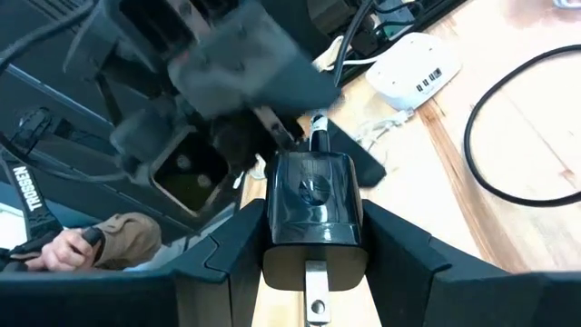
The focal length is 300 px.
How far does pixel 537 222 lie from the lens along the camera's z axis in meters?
0.247

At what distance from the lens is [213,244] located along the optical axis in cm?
6.9

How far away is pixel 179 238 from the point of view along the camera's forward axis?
2627 millimetres

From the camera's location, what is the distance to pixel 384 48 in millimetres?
520

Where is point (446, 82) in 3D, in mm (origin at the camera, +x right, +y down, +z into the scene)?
(212, -108, 394)

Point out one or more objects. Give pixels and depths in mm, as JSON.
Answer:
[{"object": "black charger block", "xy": [313, 194], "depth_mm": 90}, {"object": "usb plug", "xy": [320, 134], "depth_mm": 118}]

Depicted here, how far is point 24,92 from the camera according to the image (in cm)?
154.4

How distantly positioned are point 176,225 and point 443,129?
8.318 feet

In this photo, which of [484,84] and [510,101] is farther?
[484,84]

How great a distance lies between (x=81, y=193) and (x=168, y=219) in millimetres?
662

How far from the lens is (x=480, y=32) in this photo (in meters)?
0.405

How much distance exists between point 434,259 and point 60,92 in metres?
2.031

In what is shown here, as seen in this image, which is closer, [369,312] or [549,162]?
[549,162]

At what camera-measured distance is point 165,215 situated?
2.454m

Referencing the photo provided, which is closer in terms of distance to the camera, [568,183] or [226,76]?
[226,76]

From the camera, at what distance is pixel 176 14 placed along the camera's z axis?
13.9cm

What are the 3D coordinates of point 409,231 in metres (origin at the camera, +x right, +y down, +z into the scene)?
(0.032, 0.018, 0.078)

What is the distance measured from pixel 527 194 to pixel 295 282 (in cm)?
27.1
